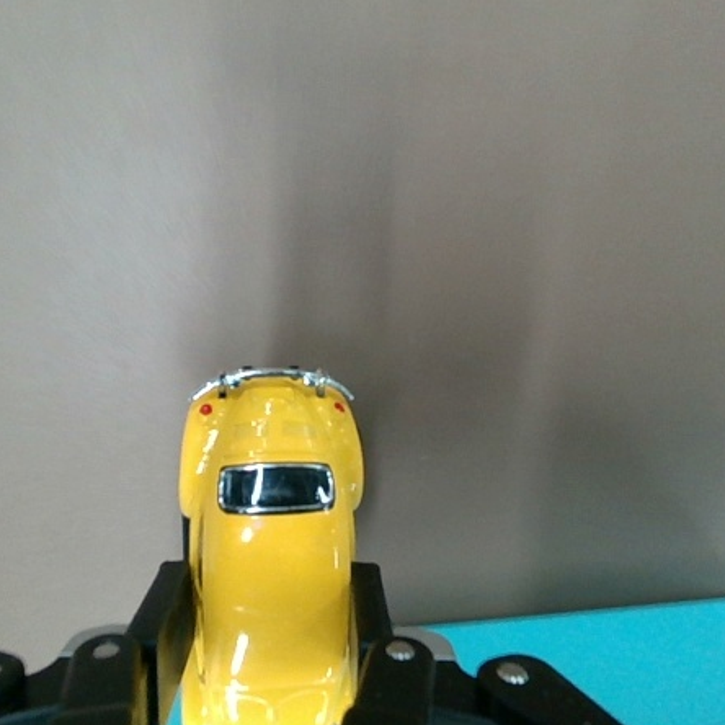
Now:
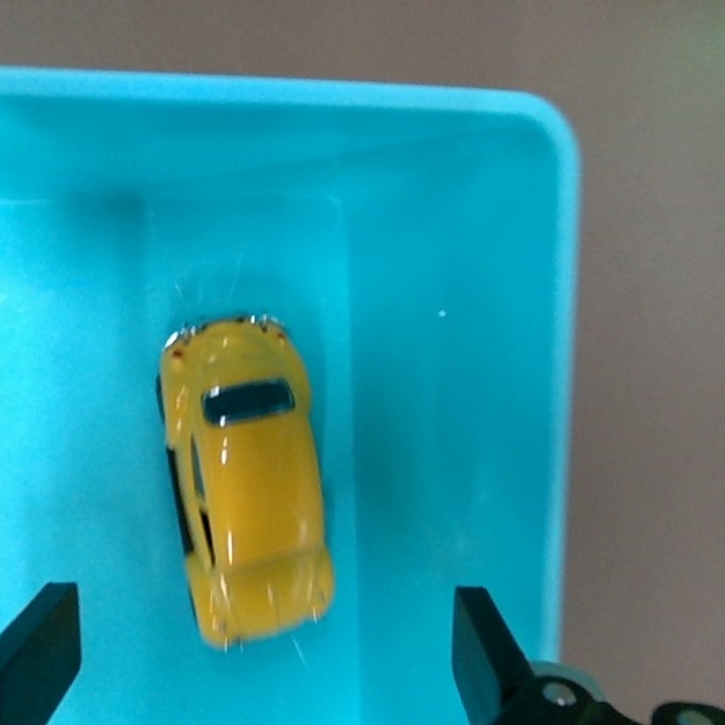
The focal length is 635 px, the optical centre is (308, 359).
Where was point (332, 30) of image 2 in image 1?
out of view
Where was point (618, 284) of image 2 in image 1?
out of view
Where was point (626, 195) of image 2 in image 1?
out of view
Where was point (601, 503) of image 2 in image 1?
out of view
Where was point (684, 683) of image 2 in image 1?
out of view
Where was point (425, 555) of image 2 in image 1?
out of view
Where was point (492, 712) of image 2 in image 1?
on the gripper
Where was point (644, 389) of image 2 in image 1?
out of view
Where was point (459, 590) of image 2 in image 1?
on the gripper
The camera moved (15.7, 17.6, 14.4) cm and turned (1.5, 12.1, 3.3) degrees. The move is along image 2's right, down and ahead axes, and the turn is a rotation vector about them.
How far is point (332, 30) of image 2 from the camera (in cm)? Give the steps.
In image 1: out of view, so can't triangulate
Depth by eye ≈ 20.6 cm
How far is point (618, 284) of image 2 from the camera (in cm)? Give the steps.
In image 1: out of view, so can't triangulate
Depth by eye ≈ 26.1 cm
